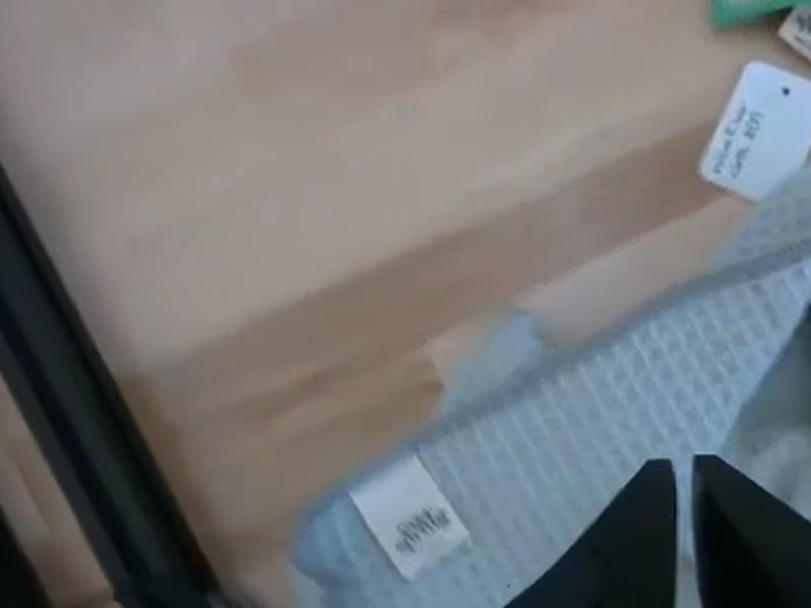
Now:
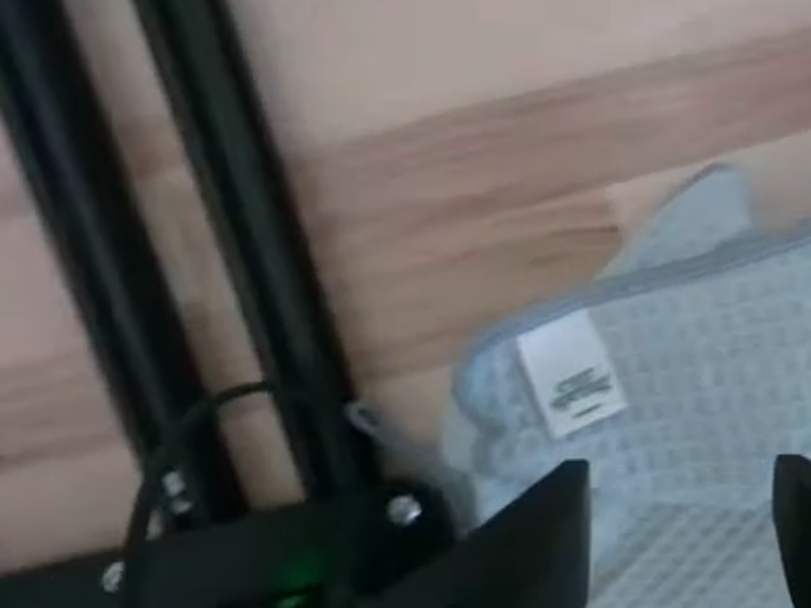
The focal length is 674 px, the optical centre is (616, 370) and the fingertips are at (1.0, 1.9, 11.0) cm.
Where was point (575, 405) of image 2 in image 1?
[420, 545]
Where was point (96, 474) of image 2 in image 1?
out of view
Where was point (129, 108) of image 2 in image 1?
out of view
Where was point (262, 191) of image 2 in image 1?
[98, 419]
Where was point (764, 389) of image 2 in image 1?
[583, 489]
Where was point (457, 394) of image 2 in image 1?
[296, 557]
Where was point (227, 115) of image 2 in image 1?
[56, 355]
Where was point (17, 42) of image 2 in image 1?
out of view
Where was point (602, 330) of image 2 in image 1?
[431, 469]
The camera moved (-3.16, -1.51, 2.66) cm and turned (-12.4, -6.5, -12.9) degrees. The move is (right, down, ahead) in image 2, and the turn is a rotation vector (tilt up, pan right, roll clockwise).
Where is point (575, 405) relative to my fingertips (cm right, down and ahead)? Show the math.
In image 1: (420, 545)
Lens distortion: small
With the camera's turn undone = (420, 545) rotated by (12.4, 6.5, 12.9) degrees = (488, 357)
Parallax in x = 488 - 575 = -87 px
Pixels from centre = 488 - 616 = -128 px
Depth = (focal length * move right - pixels from centre * move ahead) / parallax = (674 * (-3.16) - (-128) * 2.66) / (-87) = (-2129.84 - (-340.48)) / (-87) = -1789.36 / (-87) = 20.6 cm
Right of the camera = (x - centre x) * depth / focal length = (575 - 616) * 20.6 / 674 = -1.3 cm
Down from the camera = (y - centre y) * depth / focal length = (405 - 370) * 20.6 / 674 = 1.1 cm
Offset = (right, down, depth) - fingertips = (-1.3, 1.1, 20.6) - (1.0, 1.9, 11.0) = (-2.3, -0.8, 9.6) cm
Between the fingers? no
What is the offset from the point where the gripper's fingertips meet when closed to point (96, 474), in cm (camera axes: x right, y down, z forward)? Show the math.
In image 1: out of view, so can't triangulate
Depth ~ 25.0 cm
Right of the camera ~ -19.6 cm
Down from the camera ~ 3.9 cm
Offset = (right, down, depth) - fingertips = (-19.6, 3.9, 25.0) - (1.0, 1.9, 11.0) = (-20.6, 2.0, 14.0) cm
Between the fingers? no
